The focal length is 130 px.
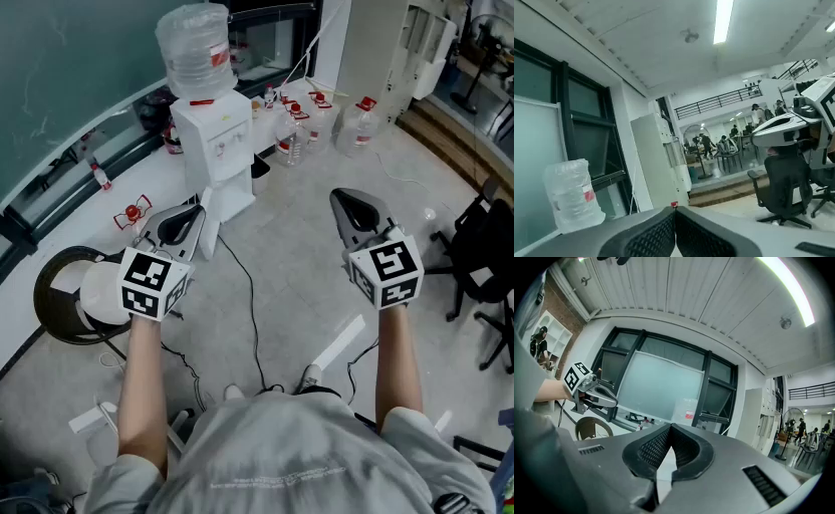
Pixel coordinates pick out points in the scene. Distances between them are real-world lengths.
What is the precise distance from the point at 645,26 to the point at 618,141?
5.525 feet

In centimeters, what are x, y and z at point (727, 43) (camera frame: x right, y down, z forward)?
(100.0, -161.9, 228.8)

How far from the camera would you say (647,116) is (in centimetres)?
199.4

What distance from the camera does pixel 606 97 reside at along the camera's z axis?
2130 mm

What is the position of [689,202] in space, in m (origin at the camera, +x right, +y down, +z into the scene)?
(0.300, 1.441, 2.420)

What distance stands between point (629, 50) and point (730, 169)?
3.386m

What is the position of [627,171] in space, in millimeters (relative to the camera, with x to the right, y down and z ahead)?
(-724, 655, 1938)

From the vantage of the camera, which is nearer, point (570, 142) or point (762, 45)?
point (570, 142)

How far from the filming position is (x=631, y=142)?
198.4cm

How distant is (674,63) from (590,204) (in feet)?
8.708

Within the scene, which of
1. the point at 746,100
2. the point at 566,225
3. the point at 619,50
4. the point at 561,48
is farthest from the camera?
the point at 746,100

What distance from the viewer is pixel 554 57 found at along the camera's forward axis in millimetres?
1137

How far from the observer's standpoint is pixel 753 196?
79.56 inches

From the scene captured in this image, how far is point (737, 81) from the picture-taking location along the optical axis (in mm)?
7570

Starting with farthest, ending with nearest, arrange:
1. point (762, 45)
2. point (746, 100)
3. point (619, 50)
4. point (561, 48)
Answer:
1. point (746, 100)
2. point (762, 45)
3. point (619, 50)
4. point (561, 48)

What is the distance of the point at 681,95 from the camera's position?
311.07 inches

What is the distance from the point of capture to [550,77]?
1184 millimetres

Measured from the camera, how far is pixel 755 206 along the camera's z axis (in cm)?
170.0

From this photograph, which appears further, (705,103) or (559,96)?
(705,103)

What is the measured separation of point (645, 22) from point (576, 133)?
1.617 m

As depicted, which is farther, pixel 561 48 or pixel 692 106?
pixel 692 106

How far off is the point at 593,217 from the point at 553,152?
820 mm

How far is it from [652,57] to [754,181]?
7.822 ft
